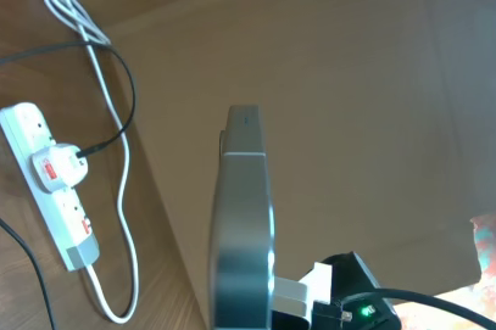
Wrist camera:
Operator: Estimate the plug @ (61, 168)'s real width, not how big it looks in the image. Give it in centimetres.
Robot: 5.6
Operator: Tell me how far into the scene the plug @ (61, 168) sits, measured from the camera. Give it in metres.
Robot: 0.431
